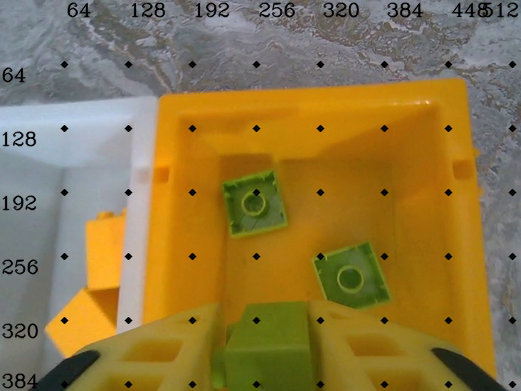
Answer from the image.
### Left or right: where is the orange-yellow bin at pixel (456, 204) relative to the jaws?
right

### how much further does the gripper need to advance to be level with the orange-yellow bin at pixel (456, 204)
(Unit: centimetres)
2.8 centimeters

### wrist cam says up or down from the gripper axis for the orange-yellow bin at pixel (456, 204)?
up

